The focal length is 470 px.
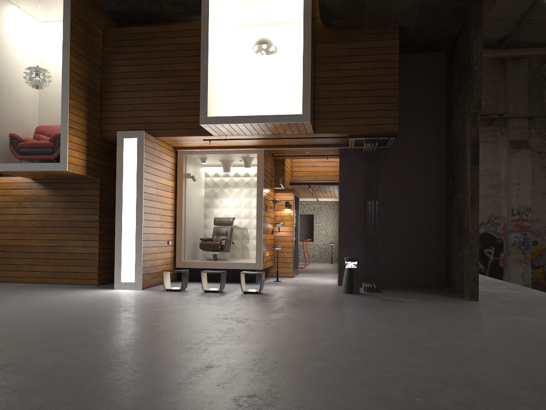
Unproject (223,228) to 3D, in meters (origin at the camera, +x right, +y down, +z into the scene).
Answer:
(-1.25, 0.00, 11.93)

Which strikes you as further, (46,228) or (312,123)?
(46,228)

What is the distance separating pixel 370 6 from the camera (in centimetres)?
819

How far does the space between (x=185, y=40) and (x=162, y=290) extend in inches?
198

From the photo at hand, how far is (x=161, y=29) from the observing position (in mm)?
9665

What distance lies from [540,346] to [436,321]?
4.85ft

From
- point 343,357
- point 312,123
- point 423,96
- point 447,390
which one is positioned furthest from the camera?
point 423,96

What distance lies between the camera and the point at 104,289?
9203mm

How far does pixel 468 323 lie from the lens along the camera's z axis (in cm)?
596

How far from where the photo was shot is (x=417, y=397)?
3.15 meters

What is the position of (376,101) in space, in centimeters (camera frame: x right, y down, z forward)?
(196, -242, 898)

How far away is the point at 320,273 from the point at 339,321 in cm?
806

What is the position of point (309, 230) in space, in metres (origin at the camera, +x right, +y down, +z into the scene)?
(1.61, 0.08, 20.88)

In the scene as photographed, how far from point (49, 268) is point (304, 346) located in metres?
7.34

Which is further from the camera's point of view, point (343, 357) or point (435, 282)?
point (435, 282)

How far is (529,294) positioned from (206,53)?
7.60 m

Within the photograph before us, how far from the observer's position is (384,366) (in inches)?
154

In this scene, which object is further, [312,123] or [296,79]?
[296,79]

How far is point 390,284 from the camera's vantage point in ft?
33.6

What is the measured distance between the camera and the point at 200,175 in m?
12.2

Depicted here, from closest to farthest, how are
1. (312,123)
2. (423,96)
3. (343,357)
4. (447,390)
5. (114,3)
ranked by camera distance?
1. (447,390)
2. (343,357)
3. (312,123)
4. (114,3)
5. (423,96)

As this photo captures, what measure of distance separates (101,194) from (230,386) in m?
7.55

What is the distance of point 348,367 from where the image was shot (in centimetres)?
388
